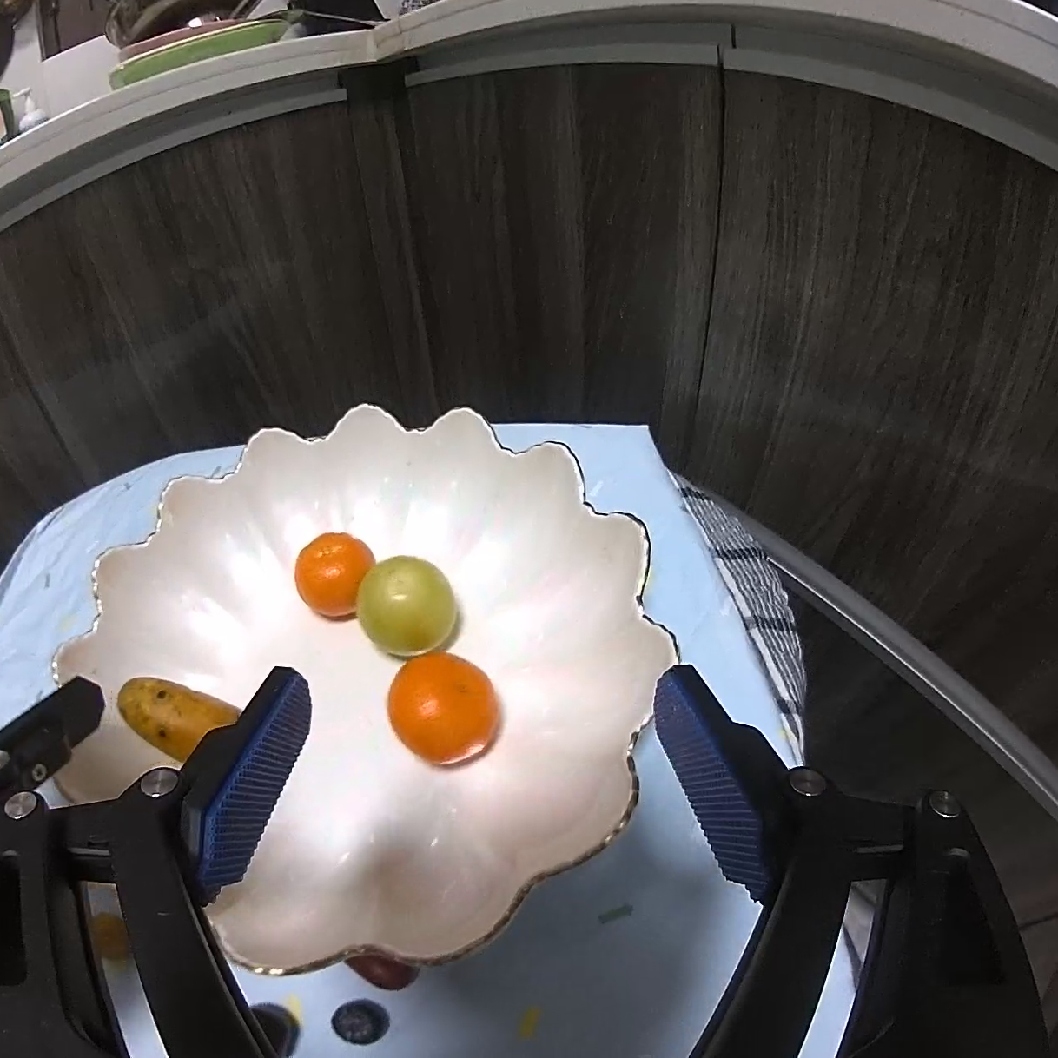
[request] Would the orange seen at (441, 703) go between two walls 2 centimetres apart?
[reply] nope
